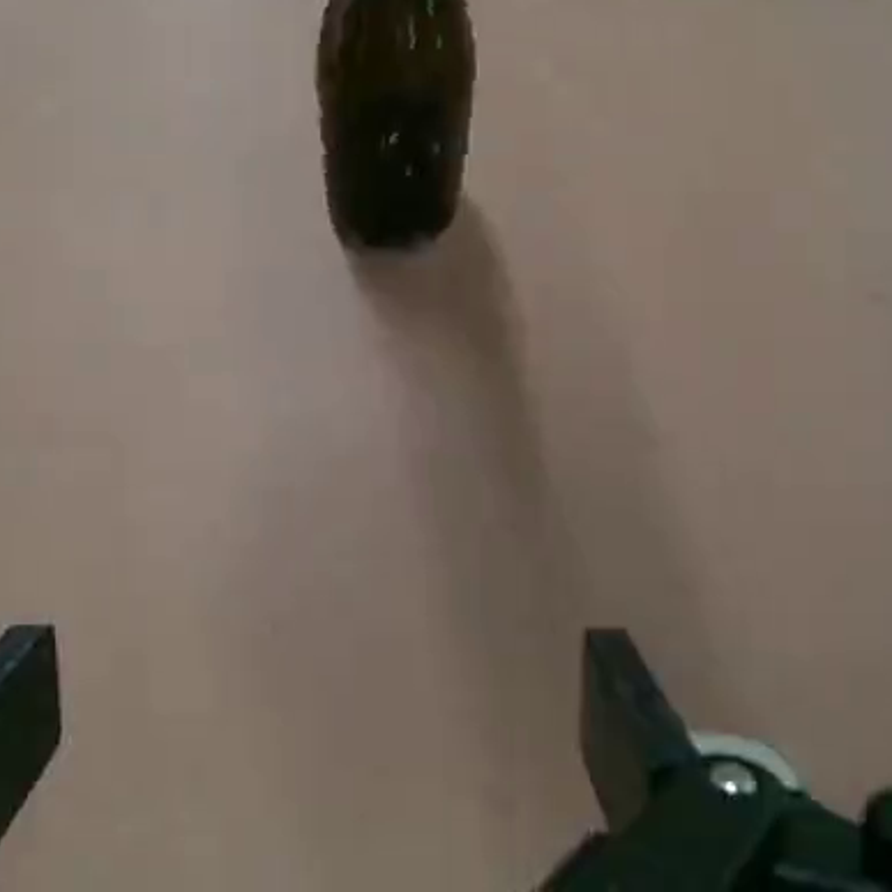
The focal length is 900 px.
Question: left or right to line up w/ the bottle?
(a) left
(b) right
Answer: (b)

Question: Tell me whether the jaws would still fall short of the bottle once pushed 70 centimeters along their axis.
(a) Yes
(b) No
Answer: (b)

